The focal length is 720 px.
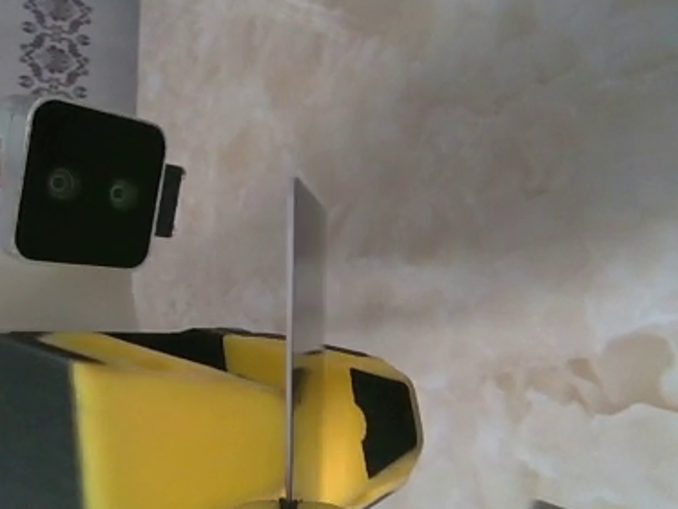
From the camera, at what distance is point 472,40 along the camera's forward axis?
1.054 feet

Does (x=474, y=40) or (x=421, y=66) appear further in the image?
(x=421, y=66)

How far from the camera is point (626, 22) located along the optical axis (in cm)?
25.8

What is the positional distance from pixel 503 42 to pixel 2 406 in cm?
24.8

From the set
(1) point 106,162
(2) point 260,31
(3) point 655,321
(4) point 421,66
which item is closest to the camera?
(1) point 106,162

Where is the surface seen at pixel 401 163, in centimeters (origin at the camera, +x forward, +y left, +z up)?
(35.4, -3.0, 4.4)

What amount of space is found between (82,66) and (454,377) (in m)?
0.597

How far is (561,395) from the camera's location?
0.874 ft

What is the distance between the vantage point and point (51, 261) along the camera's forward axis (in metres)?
0.181

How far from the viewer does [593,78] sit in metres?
0.267

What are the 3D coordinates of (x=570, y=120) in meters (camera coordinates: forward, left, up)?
(0.275, -0.086, 0.050)

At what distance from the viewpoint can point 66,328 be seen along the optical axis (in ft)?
0.598

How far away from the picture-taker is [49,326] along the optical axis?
0.588ft

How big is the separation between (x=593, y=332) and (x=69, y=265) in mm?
178

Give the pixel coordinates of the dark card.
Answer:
(309, 285)

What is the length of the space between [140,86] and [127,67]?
90 millimetres

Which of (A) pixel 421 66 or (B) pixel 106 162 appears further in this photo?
(A) pixel 421 66

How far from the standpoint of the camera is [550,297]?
27.4cm
